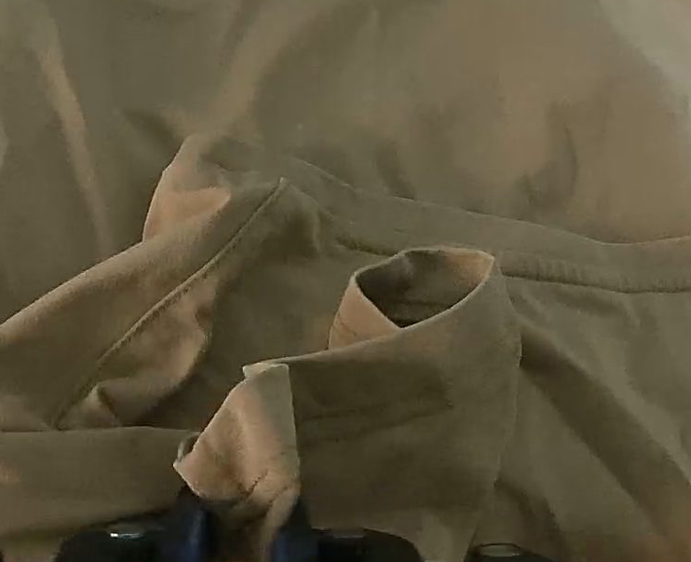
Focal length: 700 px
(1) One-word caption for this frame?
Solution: Fabric
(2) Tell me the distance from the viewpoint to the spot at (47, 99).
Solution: 0.198 metres.
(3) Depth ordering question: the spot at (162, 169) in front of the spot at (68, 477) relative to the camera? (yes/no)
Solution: No.
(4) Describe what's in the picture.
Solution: Dark gripper tips at the bottom edge pinch a fold of rumpled, seamed tan-brown cloth that fills the view.
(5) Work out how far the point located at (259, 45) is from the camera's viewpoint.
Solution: 0.222 metres.
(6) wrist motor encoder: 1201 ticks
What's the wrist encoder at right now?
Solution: 1201 ticks
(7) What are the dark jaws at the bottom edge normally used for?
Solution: gripping and holding things
